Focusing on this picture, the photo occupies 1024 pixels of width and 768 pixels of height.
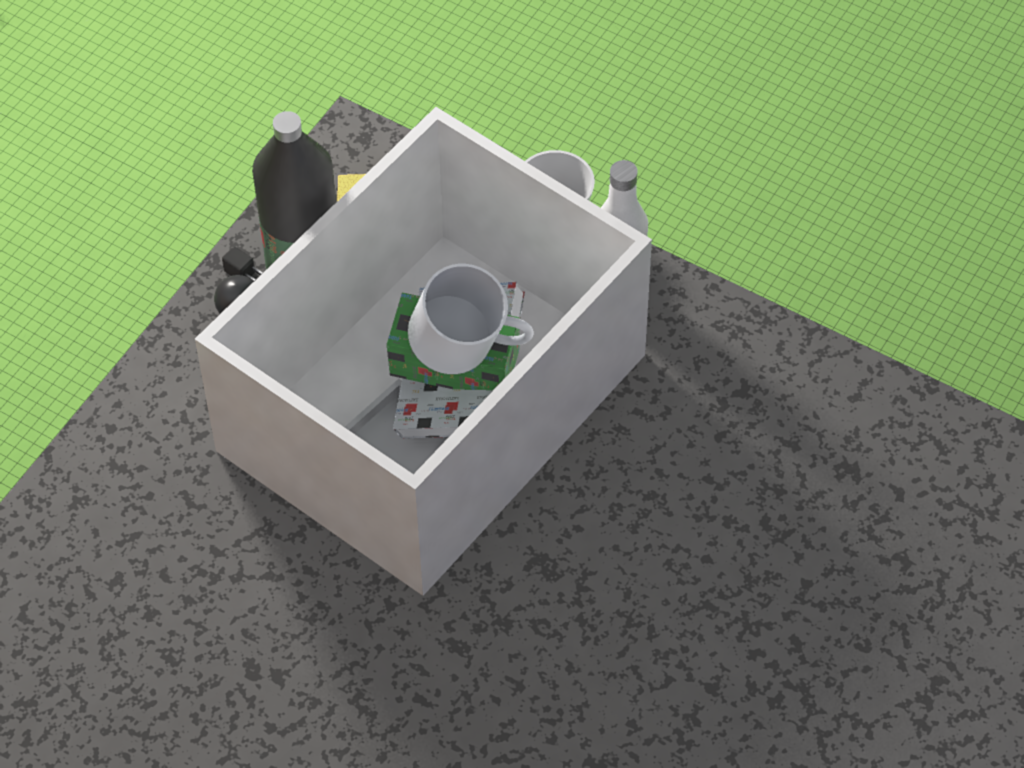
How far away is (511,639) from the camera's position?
2.828m

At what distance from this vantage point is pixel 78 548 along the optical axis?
2.894 metres

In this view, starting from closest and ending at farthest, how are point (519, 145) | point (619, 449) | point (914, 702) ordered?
point (914, 702), point (619, 449), point (519, 145)

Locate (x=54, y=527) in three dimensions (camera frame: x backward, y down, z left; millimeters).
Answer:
(-2910, 158, 503)

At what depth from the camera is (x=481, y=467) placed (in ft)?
9.171

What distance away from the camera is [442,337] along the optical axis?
2764 mm

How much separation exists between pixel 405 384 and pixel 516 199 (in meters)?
0.241

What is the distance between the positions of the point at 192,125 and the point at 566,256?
5.101 feet

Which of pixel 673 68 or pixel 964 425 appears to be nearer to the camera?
pixel 964 425

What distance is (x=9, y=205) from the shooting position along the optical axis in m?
4.287

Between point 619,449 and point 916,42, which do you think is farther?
point 916,42

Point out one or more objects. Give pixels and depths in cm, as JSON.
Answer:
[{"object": "plug", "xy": [239, 263], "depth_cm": 307.3}]

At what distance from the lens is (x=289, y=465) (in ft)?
9.352

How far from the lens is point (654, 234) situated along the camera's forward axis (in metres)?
4.244

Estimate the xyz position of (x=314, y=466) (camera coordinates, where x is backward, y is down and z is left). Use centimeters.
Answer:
(-280.7, 8.7, 20.9)

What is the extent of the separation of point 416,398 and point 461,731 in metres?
0.395

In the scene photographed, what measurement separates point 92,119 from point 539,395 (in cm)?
178.1

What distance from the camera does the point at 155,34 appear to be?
176.71 inches
